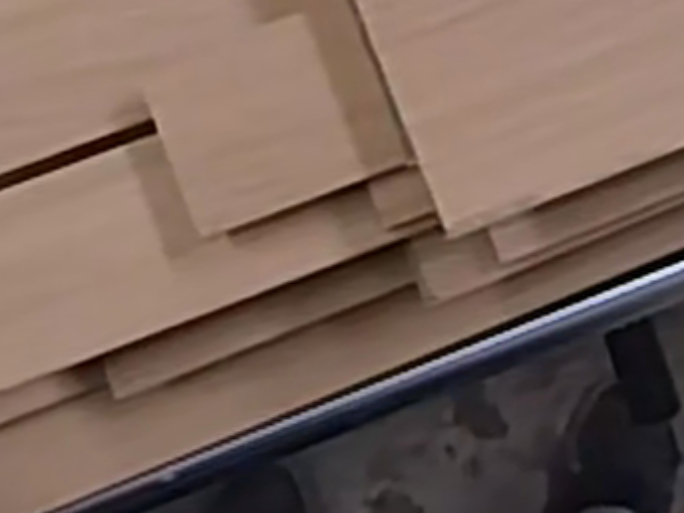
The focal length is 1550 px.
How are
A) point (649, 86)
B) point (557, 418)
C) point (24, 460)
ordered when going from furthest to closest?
point (557, 418), point (24, 460), point (649, 86)

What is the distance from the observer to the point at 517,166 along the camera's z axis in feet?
1.37

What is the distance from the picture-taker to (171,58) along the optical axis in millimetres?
442

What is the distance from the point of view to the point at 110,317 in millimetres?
454

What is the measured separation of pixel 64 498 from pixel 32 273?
0.366 ft

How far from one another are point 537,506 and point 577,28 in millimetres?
1029

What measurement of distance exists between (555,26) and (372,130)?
0.06 meters

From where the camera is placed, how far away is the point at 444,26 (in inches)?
16.36

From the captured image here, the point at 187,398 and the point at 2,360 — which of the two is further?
the point at 187,398

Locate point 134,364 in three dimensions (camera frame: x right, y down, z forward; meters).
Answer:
(-0.067, 0.035, 0.498)

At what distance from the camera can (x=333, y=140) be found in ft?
1.43

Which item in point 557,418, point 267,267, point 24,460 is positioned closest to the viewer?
point 267,267

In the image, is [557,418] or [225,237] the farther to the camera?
[557,418]

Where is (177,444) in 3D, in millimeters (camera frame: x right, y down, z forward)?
(-57, 65, 535)

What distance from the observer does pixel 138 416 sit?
52.9cm

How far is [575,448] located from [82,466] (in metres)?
0.91

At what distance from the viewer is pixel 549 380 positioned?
1404 millimetres

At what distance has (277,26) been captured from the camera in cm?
44.2

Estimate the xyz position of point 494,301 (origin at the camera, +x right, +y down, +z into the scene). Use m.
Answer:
(0.053, 0.015, 0.537)

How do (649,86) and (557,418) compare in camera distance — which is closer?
(649,86)

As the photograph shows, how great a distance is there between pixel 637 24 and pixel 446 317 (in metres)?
0.15

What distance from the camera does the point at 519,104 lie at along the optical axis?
416mm
